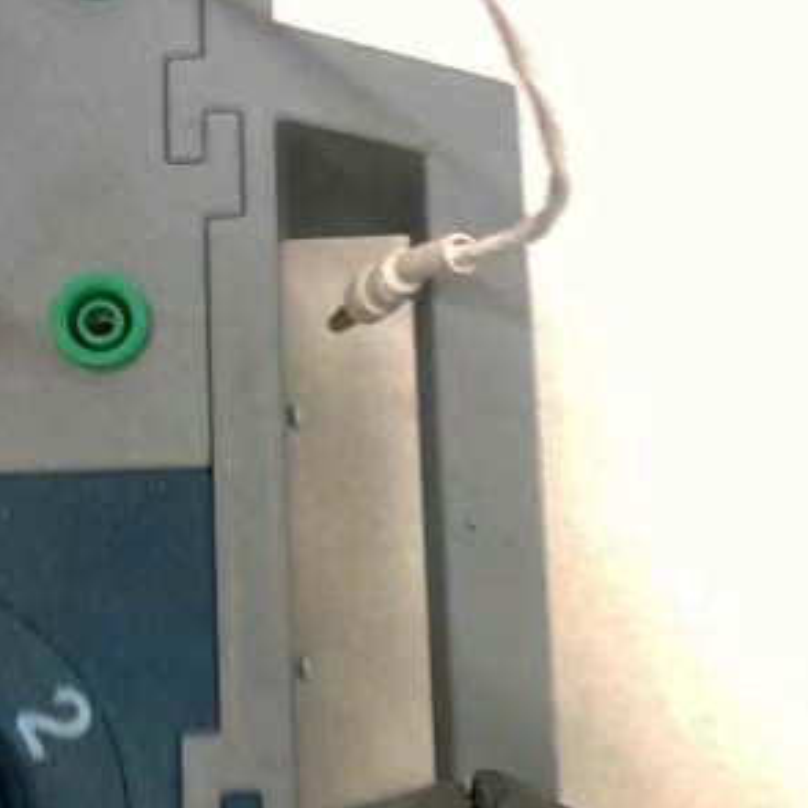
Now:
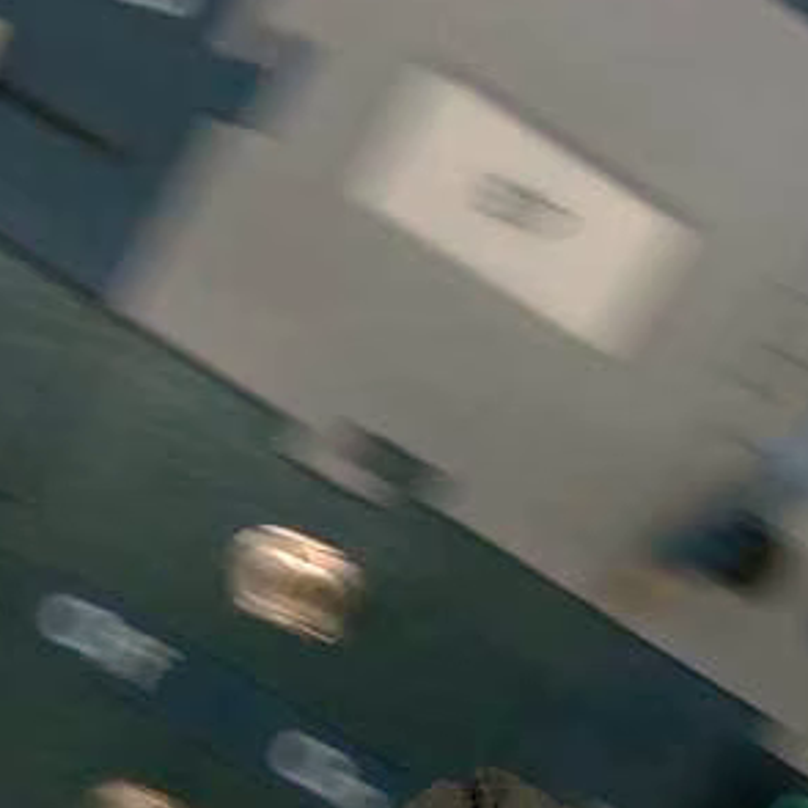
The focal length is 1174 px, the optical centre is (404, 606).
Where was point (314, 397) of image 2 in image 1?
out of view
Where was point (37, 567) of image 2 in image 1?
out of view
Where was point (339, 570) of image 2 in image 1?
out of view
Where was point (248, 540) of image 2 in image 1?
out of view
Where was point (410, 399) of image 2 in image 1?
out of view
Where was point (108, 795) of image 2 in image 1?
out of view
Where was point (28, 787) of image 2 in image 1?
out of view
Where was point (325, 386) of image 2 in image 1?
out of view
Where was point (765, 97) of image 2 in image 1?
out of view
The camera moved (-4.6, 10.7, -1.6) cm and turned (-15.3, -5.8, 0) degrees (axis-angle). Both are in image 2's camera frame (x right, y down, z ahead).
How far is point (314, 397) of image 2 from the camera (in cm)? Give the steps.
In image 1: out of view, so can't triangulate
Estimated depth ≈ 20.5 cm
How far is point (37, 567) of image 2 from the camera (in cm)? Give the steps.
In image 1: out of view, so can't triangulate
Estimated depth ≈ 21.1 cm
